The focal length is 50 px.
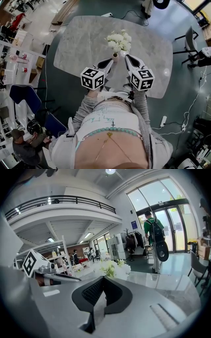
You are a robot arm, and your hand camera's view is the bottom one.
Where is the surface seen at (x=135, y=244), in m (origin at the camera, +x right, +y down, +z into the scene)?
(1.615, -0.420, 2.397)

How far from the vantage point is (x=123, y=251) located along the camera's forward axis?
2920mm

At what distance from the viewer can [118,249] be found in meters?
3.172

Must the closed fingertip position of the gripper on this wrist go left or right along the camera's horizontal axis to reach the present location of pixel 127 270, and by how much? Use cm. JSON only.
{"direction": "right", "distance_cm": 9.3}

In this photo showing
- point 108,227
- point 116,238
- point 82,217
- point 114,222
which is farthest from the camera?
point 108,227

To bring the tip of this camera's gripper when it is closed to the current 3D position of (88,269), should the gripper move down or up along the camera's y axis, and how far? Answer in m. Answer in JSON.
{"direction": "down", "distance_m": 1.223}

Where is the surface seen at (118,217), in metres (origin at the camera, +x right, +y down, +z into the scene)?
(0.802, -2.162, 2.672)

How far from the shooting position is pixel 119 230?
11.132ft

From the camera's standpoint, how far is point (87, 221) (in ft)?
7.809

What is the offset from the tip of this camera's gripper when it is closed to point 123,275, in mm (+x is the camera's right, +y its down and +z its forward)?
(66, 21, 41)

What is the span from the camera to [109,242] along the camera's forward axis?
11.964ft

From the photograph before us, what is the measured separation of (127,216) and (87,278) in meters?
3.764

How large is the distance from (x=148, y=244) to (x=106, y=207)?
3.209m

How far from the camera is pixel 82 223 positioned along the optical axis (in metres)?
2.456

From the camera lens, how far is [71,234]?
3.269 meters

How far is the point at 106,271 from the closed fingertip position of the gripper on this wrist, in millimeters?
47

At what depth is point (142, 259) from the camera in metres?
2.223

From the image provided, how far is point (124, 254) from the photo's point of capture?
9.514 ft

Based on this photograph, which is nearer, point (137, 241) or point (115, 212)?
point (137, 241)

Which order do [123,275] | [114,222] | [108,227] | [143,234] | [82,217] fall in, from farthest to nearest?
[108,227] > [114,222] > [143,234] > [82,217] > [123,275]

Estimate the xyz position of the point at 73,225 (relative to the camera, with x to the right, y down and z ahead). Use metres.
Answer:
(-1.715, -1.487, 2.329)

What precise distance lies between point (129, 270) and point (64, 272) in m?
1.659

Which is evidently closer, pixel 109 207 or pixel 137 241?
pixel 137 241

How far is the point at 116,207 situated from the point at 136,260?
12.668 ft

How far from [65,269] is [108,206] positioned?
4.180 metres

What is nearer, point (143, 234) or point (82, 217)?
point (82, 217)

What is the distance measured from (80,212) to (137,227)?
115.75 inches
